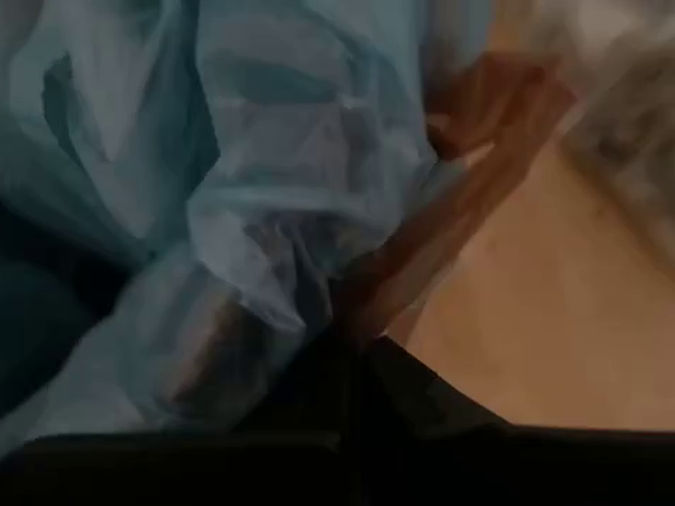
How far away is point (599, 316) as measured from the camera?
31.0 cm

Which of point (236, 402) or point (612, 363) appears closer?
point (236, 402)

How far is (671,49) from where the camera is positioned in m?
0.26

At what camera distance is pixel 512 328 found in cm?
31.6

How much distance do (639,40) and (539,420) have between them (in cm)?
23.3

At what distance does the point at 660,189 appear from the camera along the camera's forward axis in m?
0.28

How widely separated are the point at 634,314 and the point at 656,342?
0.02 metres

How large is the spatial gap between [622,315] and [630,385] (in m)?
0.04

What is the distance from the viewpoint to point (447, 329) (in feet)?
1.05

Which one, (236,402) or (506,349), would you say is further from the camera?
(506,349)

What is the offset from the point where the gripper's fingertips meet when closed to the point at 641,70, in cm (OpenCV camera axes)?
(16.8, -12.1, 15.6)

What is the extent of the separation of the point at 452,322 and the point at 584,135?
0.15 meters

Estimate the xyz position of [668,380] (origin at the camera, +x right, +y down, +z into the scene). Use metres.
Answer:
(0.203, 0.078, 0.293)

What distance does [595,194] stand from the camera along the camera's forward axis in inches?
12.83

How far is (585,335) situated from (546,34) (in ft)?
0.66

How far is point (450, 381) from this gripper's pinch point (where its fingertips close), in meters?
0.23

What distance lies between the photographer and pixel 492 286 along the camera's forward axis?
0.33 meters

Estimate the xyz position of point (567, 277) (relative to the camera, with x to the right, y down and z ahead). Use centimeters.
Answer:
(15.5, 1.7, 32.0)

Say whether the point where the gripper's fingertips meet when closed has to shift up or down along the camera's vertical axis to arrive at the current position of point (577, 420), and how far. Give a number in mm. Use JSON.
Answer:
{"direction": "down", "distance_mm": 85}

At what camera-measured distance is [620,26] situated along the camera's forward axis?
0.911 feet

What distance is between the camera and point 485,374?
1.017 ft

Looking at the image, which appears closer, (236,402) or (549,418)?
(236,402)

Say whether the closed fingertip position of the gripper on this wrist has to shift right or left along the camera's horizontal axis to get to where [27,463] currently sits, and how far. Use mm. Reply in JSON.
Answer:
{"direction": "left", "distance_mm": 26}

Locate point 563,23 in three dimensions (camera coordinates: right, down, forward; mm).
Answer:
(143, -147, 299)

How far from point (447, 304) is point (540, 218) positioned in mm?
89
